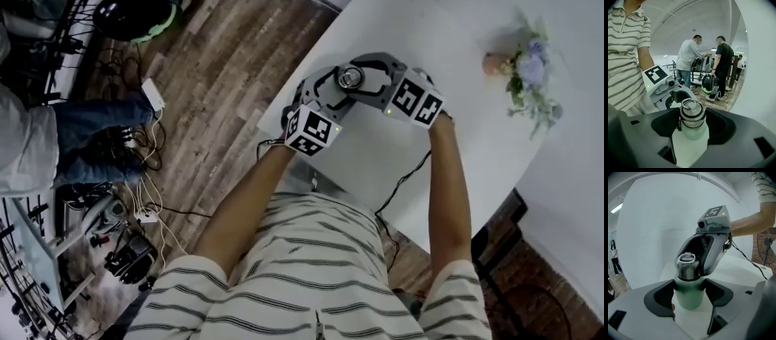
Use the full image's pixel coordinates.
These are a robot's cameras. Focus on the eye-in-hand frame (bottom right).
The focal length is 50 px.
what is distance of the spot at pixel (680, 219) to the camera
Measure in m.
About 0.37 m
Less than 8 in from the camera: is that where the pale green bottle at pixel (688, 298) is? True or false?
True
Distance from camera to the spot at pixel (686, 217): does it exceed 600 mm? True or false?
False
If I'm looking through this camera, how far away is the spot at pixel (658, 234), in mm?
About 340 mm
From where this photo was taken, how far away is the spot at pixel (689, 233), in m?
About 0.43 m
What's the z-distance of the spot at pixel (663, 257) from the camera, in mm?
About 396 mm
